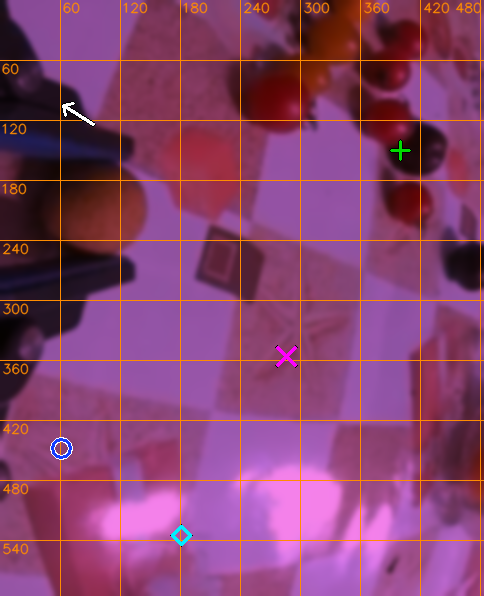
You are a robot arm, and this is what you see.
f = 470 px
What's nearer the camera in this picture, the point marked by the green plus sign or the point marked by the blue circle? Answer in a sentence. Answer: It looks like the point marked by the blue circle is nearer.
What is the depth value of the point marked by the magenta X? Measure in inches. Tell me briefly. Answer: Depth: 6.6 in.
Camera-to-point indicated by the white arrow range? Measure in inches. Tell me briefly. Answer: 3.3 in.
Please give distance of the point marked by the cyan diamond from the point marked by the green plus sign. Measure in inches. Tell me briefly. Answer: Looks like 7.3 in.
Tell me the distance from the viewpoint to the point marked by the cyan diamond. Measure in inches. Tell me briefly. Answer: 5.6 in from the camera.
